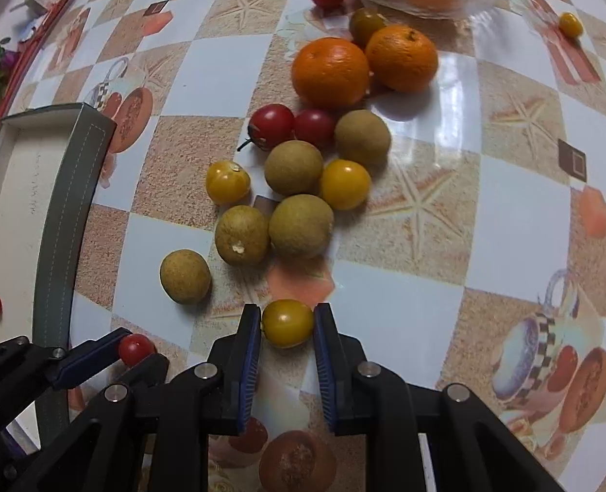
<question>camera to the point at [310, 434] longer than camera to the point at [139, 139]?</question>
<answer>No</answer>
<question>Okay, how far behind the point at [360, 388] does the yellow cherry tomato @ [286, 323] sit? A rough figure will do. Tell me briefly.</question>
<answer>Approximately 4 cm.</answer>
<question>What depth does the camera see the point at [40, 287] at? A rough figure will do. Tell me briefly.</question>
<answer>Looks like 14 cm.</answer>
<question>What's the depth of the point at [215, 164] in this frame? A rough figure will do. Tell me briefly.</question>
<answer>Depth: 13 cm.</answer>
